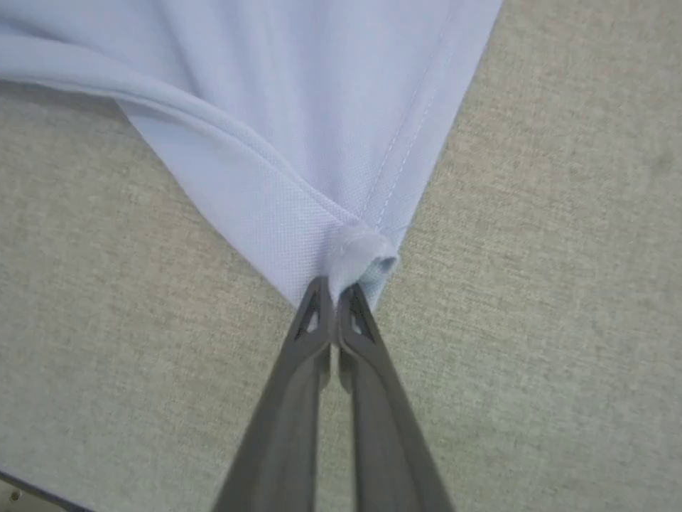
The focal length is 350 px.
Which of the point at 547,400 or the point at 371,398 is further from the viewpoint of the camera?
the point at 547,400

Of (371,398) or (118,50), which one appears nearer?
(371,398)

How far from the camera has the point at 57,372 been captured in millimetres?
119

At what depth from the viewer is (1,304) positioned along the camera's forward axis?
0.121 metres

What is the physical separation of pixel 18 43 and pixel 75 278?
8.7 centimetres

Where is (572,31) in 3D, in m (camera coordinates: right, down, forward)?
(0.091, -0.088, 0.139)

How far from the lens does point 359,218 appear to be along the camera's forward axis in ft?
0.388

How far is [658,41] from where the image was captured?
0.142 metres

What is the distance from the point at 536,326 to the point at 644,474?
0.061 metres

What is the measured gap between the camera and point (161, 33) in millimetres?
123

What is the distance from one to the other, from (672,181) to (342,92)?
0.125 meters

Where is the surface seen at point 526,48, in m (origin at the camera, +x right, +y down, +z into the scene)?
(0.071, -0.079, 0.136)

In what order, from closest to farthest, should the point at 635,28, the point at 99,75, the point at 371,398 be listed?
1. the point at 371,398
2. the point at 99,75
3. the point at 635,28

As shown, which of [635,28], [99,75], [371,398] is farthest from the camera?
[635,28]

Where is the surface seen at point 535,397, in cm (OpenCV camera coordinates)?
(6.4, 4.7, 11.9)

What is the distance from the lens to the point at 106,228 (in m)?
0.122

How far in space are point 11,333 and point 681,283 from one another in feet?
0.793

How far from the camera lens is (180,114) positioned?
0.115 metres

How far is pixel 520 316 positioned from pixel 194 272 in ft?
0.369

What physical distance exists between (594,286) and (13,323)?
0.682ft

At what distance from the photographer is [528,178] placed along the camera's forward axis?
12.8cm

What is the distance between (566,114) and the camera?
5.22 inches

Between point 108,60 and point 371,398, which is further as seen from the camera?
point 108,60
